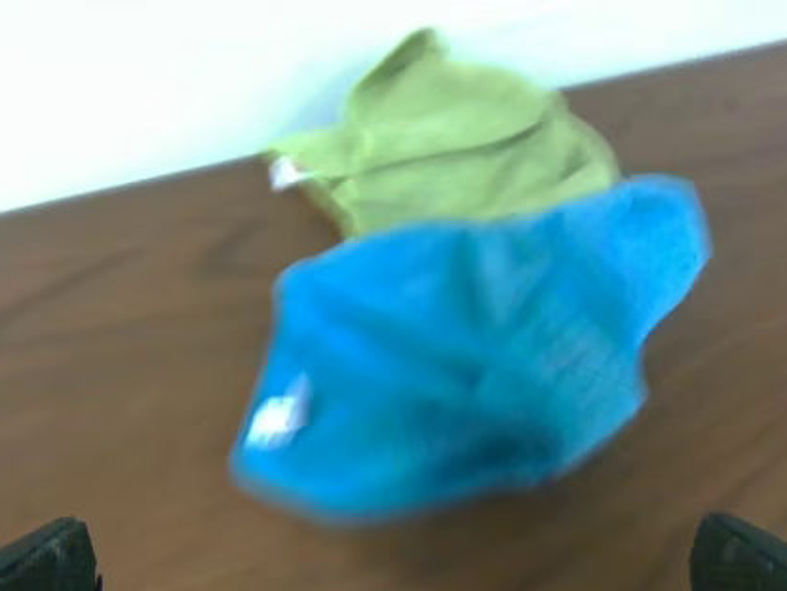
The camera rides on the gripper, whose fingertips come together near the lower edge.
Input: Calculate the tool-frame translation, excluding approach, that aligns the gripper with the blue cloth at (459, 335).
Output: Shift 3.2cm to the right and 4.0cm down.
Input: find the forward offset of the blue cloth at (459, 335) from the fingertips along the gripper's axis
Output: Something like 17.5cm.
